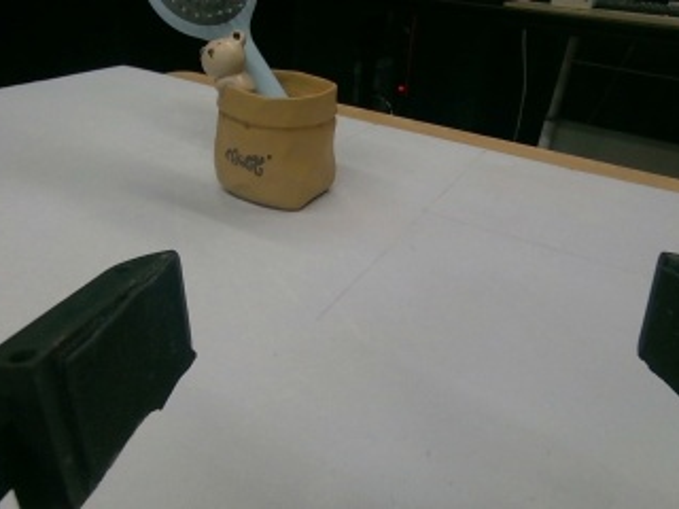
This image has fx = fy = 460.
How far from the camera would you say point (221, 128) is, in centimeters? around 31.0 cm
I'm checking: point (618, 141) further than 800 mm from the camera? yes
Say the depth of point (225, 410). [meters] around 0.183 m
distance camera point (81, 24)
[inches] around 46.4 in
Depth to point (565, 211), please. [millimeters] around 327 mm
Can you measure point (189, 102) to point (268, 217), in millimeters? around 286 mm
